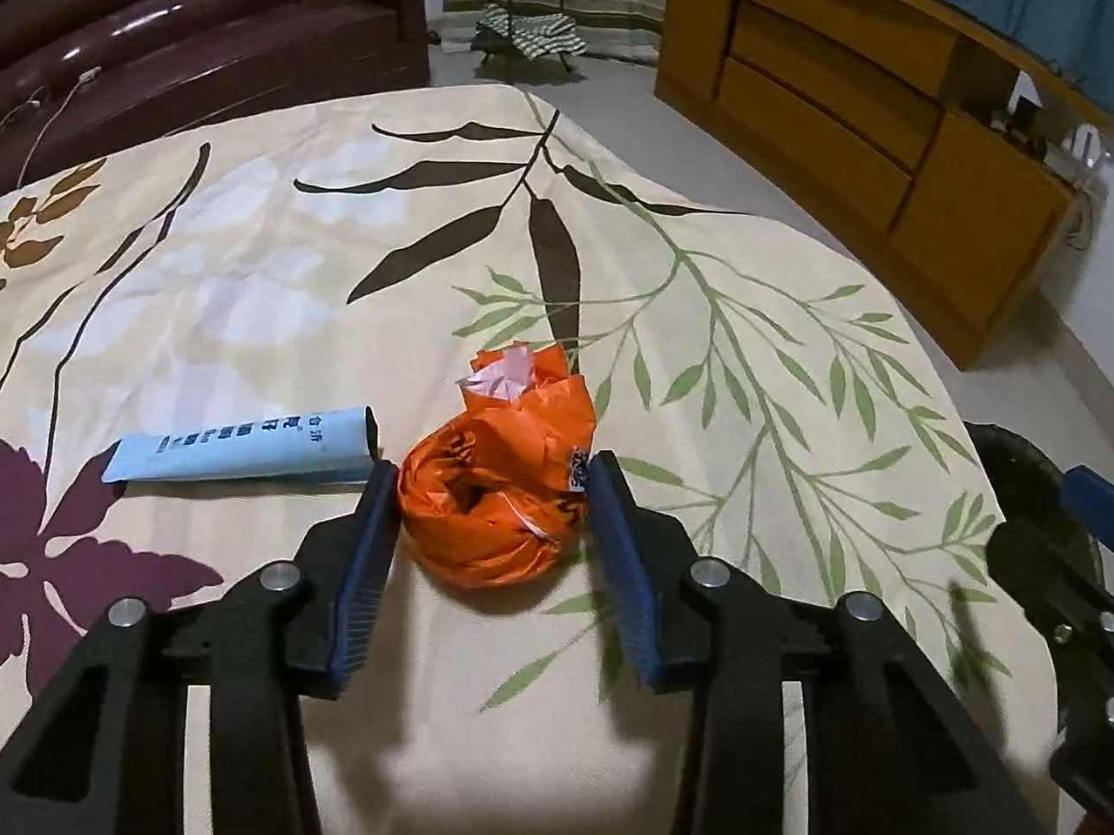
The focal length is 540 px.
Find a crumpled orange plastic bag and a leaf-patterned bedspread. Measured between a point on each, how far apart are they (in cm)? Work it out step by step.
Crumpled orange plastic bag: pixel (493, 495), depth ≈ 10.5 cm
Leaf-patterned bedspread: pixel (276, 294), depth ≈ 18.7 cm
Offset across the image ≈ 9.4 cm
Depth offset = 18.7 - 10.5 = 8.2 cm
Distance = √(offset across the image² + depth offset²) = √(9.4² + 8.2²) = 12.5 cm
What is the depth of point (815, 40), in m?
0.982
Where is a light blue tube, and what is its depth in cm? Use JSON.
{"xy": [240, 445], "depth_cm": 13.3}
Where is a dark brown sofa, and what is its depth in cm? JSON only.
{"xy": [153, 18], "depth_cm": 129.1}
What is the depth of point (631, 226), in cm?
22.5
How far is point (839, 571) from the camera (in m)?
0.116
